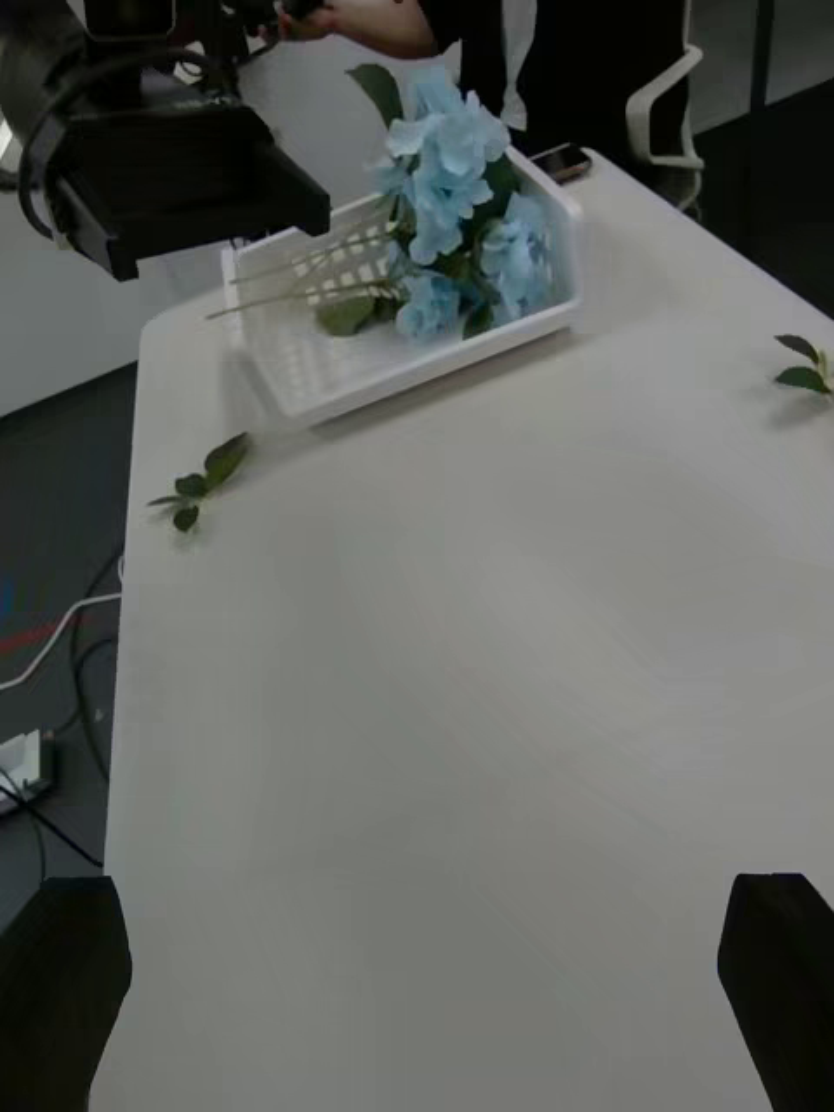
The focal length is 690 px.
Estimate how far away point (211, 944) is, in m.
0.43
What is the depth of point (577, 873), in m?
0.40
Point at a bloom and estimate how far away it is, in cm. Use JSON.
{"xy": [430, 303], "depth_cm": 75.3}
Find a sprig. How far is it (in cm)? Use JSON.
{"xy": [190, 496], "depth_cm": 72.9}
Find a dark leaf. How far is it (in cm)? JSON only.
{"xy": [794, 376], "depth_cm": 56.5}
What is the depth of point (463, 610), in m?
0.54
